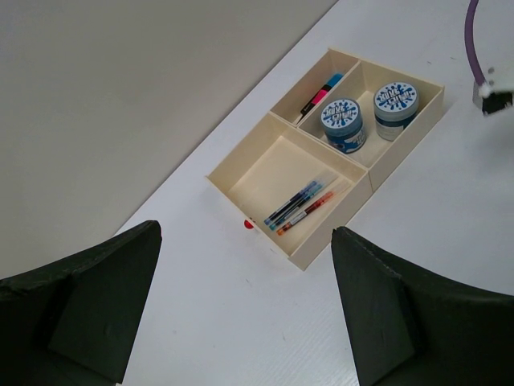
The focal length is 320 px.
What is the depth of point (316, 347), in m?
0.431
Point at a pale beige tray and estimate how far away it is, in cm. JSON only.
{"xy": [279, 157], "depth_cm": 60.1}
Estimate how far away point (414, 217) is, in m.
0.455
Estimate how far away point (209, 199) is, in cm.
62.8
